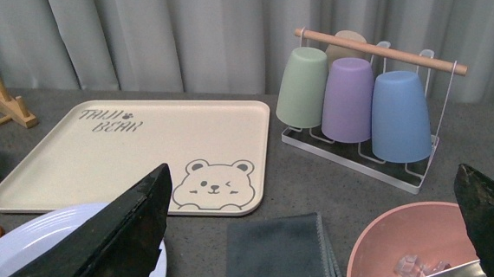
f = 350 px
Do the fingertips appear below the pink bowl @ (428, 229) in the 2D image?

No

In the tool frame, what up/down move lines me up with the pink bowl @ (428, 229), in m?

down by 0.218

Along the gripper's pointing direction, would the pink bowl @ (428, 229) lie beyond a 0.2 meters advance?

No

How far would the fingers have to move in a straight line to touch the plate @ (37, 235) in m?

0.446

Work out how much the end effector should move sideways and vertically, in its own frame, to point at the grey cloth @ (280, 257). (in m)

left by 0.006 / down by 0.277

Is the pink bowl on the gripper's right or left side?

right

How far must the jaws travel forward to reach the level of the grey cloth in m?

0.164

